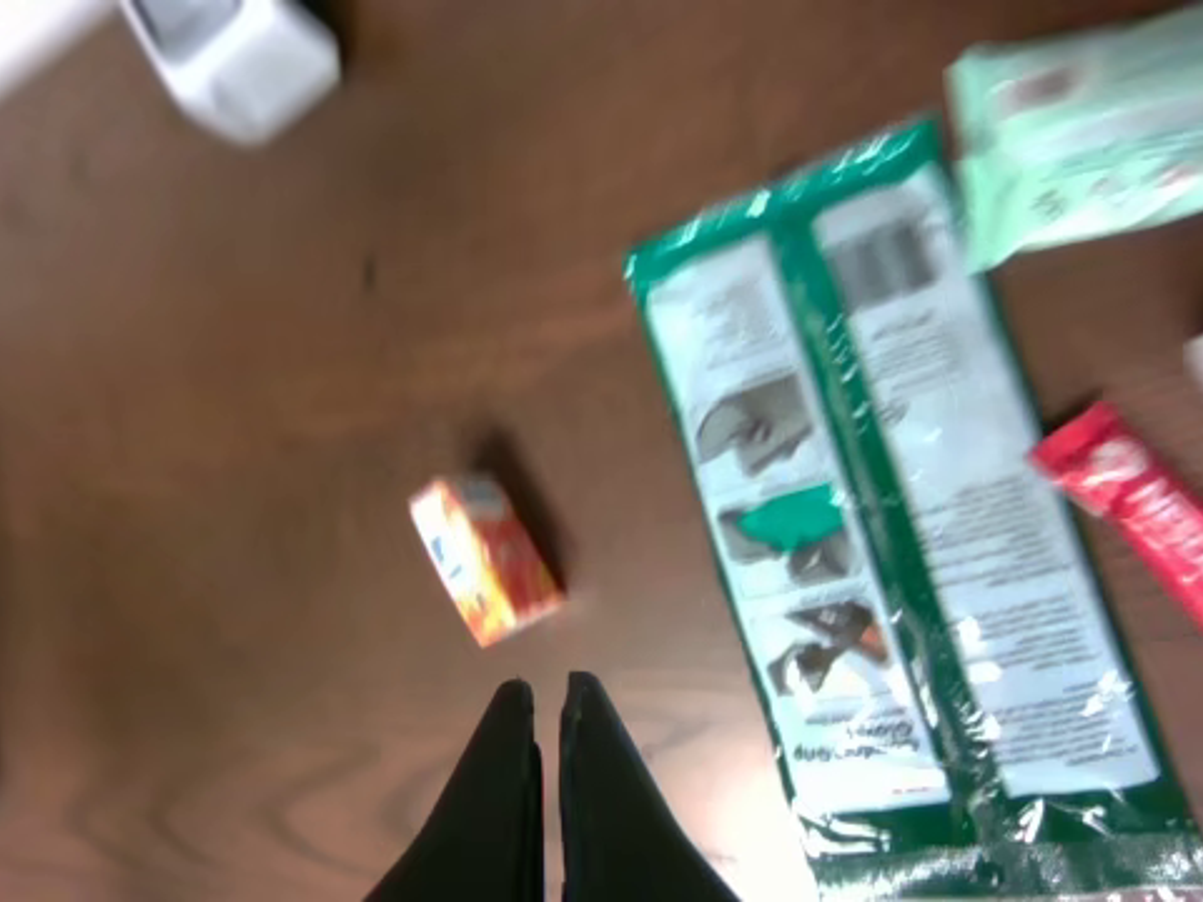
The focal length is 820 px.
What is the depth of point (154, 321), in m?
0.553
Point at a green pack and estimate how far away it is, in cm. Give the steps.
Location: (978, 775)
Endpoints: (740, 631), (1064, 508)
Apparent span = √((1064 - 740)² + (631 - 508)²) = 347 px
Physical span ≈ 13.7 cm
Distance from the camera = focal length · physical span / apparent span = 820 · 13.7 / 347 = 32.4 cm
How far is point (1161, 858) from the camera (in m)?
0.294
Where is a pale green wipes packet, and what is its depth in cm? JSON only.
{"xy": [1156, 121], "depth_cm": 27.2}
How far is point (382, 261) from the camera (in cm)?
46.2
